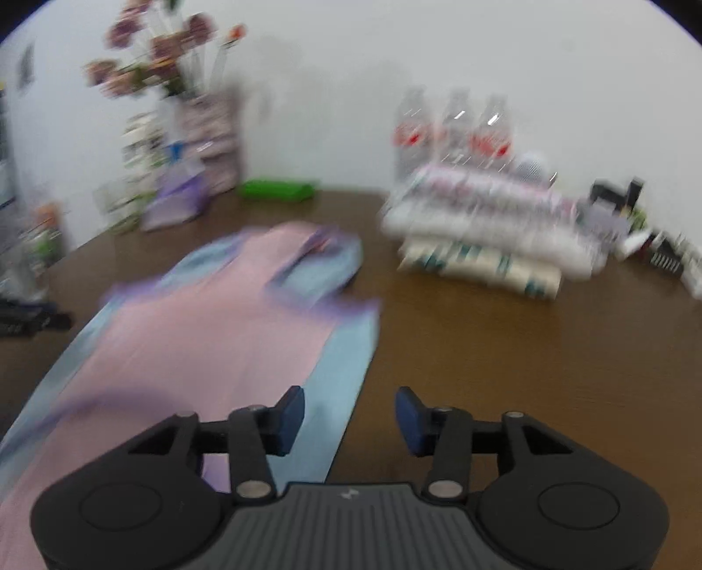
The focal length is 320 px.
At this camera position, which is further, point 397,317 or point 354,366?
point 397,317

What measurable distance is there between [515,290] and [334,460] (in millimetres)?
274

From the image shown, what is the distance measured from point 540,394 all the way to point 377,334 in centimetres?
14.5

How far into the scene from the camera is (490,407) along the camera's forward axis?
0.692 ft

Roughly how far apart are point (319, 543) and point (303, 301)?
0.28m

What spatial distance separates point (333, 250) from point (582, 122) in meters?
0.53

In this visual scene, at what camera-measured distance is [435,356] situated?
256 millimetres

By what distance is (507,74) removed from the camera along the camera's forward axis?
0.42 m

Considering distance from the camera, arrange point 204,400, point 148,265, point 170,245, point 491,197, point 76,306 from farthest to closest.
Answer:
point 170,245 > point 148,265 > point 76,306 > point 491,197 > point 204,400

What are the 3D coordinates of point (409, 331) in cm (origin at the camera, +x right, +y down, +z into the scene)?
(5.2, 1.3, 28.2)

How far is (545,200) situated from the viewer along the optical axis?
10.54 inches

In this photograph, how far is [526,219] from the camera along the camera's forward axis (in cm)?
28.4

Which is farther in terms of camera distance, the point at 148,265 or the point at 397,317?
the point at 148,265

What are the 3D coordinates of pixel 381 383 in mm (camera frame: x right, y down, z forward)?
(23, 49, 234)

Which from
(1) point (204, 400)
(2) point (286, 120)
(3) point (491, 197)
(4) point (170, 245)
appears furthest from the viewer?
(2) point (286, 120)

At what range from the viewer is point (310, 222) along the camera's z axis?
505mm

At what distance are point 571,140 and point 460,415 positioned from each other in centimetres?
63.0

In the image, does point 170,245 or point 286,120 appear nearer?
point 170,245

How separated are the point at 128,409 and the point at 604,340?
1.445ft

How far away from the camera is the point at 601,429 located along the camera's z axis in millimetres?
182

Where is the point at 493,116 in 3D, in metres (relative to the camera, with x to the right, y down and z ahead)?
(0.254, -0.355, 0.459)

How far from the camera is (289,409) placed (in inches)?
4.36

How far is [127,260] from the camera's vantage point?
1.391 feet
